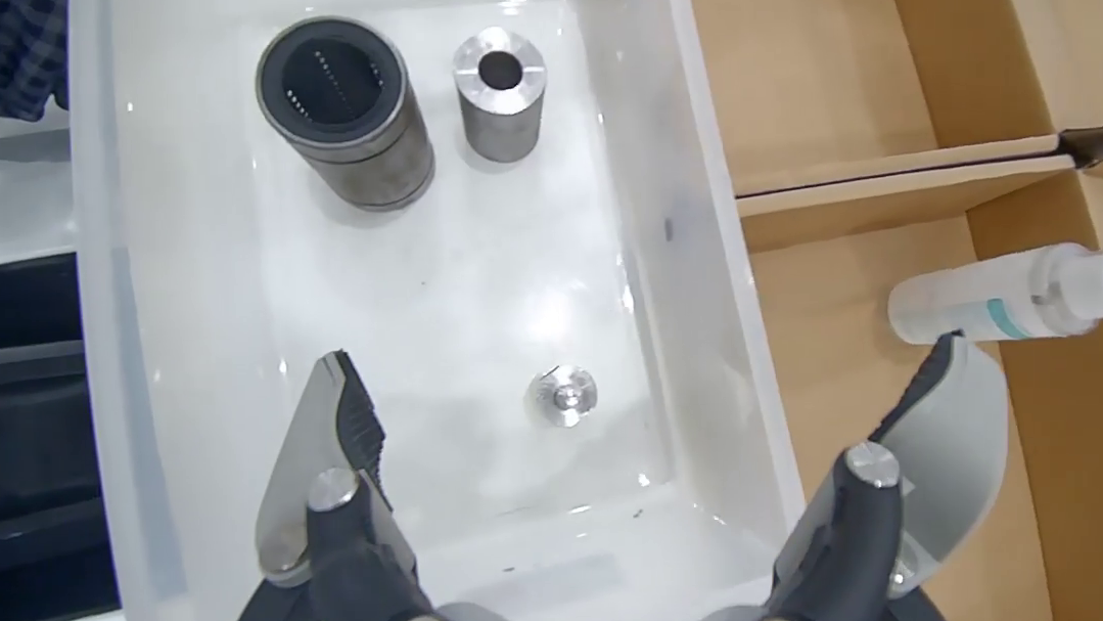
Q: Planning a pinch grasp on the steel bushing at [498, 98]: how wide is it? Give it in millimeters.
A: 34 mm.
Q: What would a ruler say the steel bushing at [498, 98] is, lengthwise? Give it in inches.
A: 2.3 in.
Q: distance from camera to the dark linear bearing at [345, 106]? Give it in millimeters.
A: 206 mm.
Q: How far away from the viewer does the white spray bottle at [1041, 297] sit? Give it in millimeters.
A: 195 mm.
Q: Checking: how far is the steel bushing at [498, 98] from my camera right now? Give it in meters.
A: 0.201 m.
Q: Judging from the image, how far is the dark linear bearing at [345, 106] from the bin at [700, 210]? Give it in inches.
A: 6.2 in.
